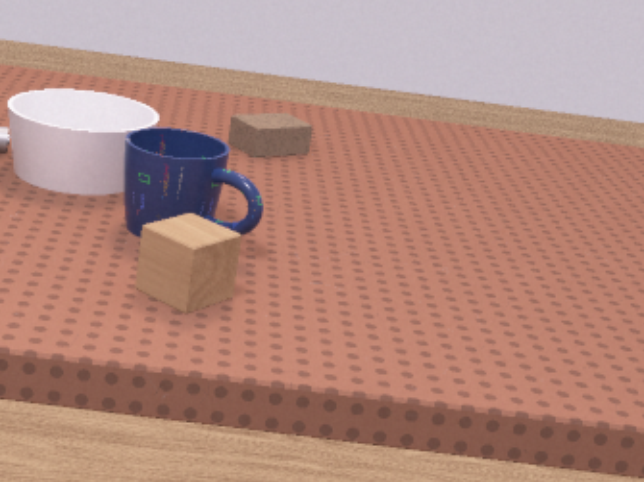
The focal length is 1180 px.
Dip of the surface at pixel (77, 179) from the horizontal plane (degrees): 80
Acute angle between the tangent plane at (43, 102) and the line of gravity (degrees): 10
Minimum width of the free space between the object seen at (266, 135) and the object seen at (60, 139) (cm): 12
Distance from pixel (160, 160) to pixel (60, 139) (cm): 11
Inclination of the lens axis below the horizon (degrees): 20
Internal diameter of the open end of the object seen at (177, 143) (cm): 7
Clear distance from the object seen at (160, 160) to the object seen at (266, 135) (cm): 17
